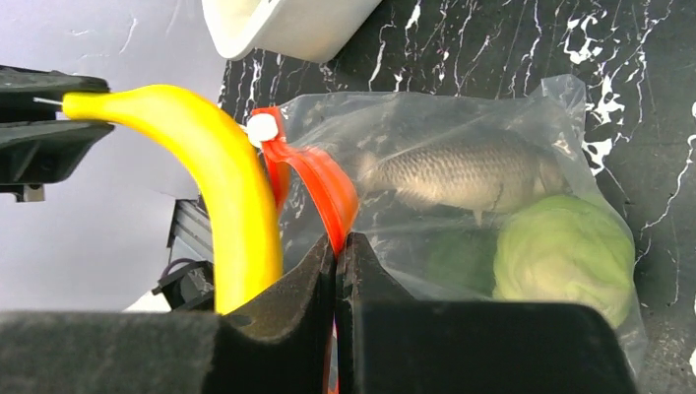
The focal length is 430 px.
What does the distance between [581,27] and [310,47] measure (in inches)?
11.46

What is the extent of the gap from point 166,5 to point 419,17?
0.445m

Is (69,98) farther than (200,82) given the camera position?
No

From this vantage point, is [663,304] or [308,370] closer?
[308,370]

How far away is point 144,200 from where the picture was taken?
2.526 ft

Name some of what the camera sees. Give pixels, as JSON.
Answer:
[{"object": "pale green cabbage", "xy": [563, 251]}, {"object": "scaly grey fish", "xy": [468, 172]}, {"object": "red zipper", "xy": [319, 182]}]

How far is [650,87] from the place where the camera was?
1.033 ft

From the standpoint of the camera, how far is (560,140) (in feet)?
1.124

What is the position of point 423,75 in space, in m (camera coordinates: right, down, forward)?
(0.083, -0.132, 0.459)

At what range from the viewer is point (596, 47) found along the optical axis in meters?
0.342

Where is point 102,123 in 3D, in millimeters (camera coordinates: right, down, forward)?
(-121, -36, 214)

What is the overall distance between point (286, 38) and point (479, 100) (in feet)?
0.728

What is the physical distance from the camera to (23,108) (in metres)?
0.226

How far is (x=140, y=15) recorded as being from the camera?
0.667 metres

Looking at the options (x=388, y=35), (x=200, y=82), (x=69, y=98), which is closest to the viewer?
(x=69, y=98)

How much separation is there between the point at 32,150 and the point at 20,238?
0.551m

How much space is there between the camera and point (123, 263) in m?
0.781

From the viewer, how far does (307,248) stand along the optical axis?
0.567 m
